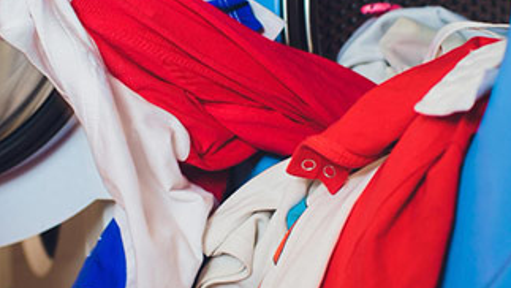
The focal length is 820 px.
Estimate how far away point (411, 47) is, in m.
0.777
